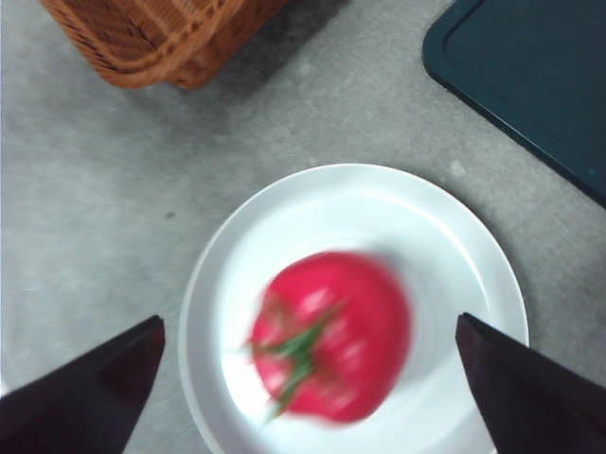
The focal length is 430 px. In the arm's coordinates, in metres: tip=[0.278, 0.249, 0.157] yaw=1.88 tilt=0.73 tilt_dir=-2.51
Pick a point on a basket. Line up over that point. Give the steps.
Basket: pixel (139, 43)
Where the gripper would land: (351, 339)
Offset right in the picture ≈ -0.157 m
Offset up in the picture ≈ 0.212 m
Picture right, in the arm's axes = (cos(yaw), sin(yaw)) = (cos(1.88), sin(1.88)) = (-0.304, 0.953)
Picture up, in the arm's axes = (-sin(yaw), cos(yaw)) = (-0.953, -0.304)
Move = offset right * picture right + offset up * picture up = -0.157 * (-0.304, 0.953) + 0.212 * (-0.953, -0.304) = (-0.154, -0.214) m
Target = tip + move = (0.278, 0.249) + (-0.154, -0.214) = (0.124, 0.035) m
Distance to move = sqrt((-0.154)^2 + (-0.214)^2) = 0.264 m
Already lined up (within 0.02 m)? 0.264 >= 0.02, so no
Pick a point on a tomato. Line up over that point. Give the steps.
Tomato: pixel (331, 335)
Where the gripper would land: (351, 339)
Offset right in the picture ≈ -0.009 m
Offset up in the picture ≈ 0.002 m
Picture right, in the arm's axes = (cos(yaw), sin(yaw)) = (cos(1.88), sin(1.88)) = (-0.304, 0.953)
Picture up, in the arm's axes = (-sin(yaw), cos(yaw)) = (-0.953, -0.304)
Move = offset right * picture right + offset up * picture up = -0.009 * (-0.304, 0.953) + 0.002 * (-0.953, -0.304) = (0.001, -0.009) m
Target = tip + move = (0.278, 0.249) + (0.001, -0.009) = (0.279, 0.240) m
Distance to move = sqrt(0.001^2 + (-0.009)^2) = 0.009 m
Already lined up (within 0.02 m)? 0.009 < 0.02, so yes
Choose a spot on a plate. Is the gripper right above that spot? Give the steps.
Plate: pixel (385, 213)
Where the gripper would land: (351, 339)
Offset right in the picture ≈ 0.012 m
Offset up in the picture ≈ 0.076 m
Picture right, in the arm's axes = (cos(yaw), sin(yaw)) = (cos(1.88), sin(1.88)) = (-0.304, 0.953)
Picture up, in the arm's axes = (-sin(yaw), cos(yaw)) = (-0.953, -0.304)
Move = offset right * picture right + offset up * picture up = 0.012 * (-0.304, 0.953) + 0.076 * (-0.953, -0.304) = (-0.076, -0.012) m
Target = tip + move = (0.278, 0.249) + (-0.076, -0.012) = (0.202, 0.237) m
Distance to move = sqrt((-0.076)^2 + (-0.012)^2) = 0.077 m
Lined up (within 0.02 m)? 0.077 >= 0.02, so no
